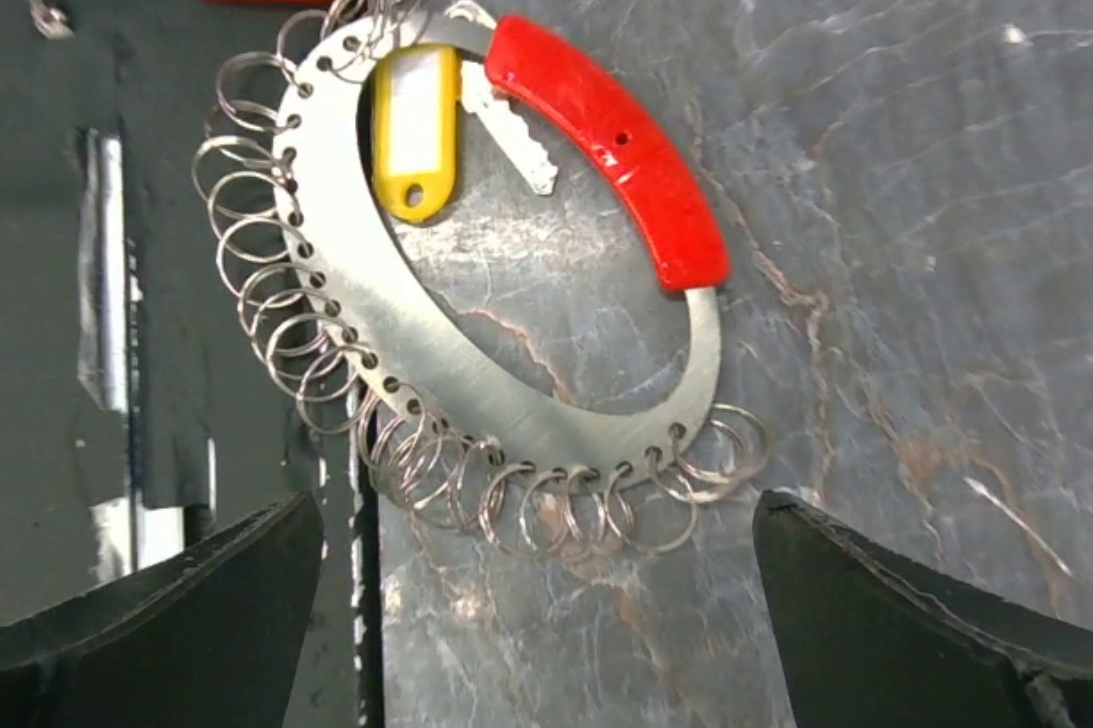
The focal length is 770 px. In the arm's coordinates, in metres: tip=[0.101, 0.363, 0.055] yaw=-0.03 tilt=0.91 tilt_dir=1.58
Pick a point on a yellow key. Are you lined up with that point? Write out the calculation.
Yellow key: pixel (418, 72)
Going straight down, the gripper lands at: (547, 492)
Offset right in the picture: about -0.032 m
Offset up in the picture: about 0.105 m
Picture right, in the arm's axes = (cos(yaw), sin(yaw)) = (cos(-0.03), sin(-0.03)) = (1.000, -0.030)
Picture up, in the arm's axes = (-sin(yaw), cos(yaw)) = (0.030, 1.000)
Move = offset right * picture right + offset up * picture up = -0.032 * (1.000, -0.030) + 0.105 * (0.030, 1.000) = (-0.029, 0.106) m
Goal = tip + move = (0.101, 0.363) + (-0.029, 0.106) = (0.072, 0.469) m
Distance to move = sqrt((-0.029)^2 + 0.106^2) = 0.110 m
Lined up (within 0.02 m)? 0.110 >= 0.02, so no
